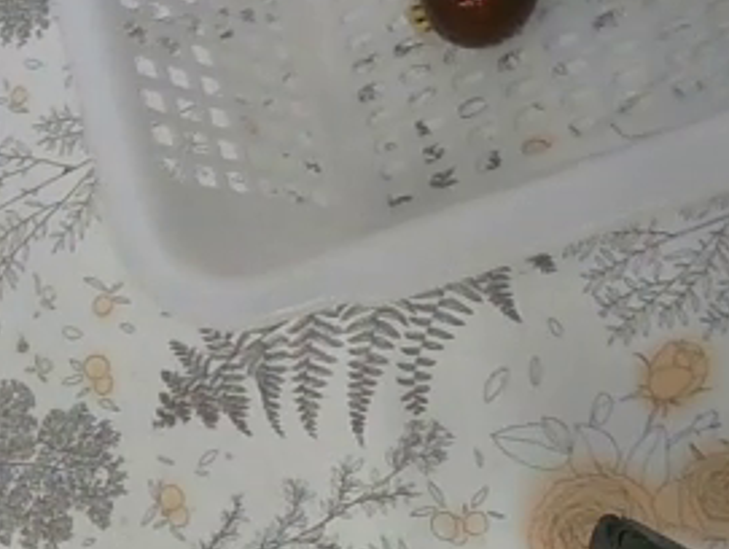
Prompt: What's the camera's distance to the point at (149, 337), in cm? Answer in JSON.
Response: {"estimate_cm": 39.5}

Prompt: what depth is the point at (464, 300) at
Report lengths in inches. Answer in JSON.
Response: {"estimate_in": 13.9}

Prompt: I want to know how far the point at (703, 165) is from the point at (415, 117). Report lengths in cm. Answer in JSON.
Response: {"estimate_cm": 14.8}

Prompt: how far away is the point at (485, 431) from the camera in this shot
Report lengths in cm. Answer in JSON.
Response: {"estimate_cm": 34.4}

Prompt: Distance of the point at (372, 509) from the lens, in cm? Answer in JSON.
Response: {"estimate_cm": 35.4}

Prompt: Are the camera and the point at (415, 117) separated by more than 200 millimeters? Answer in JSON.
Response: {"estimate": true}

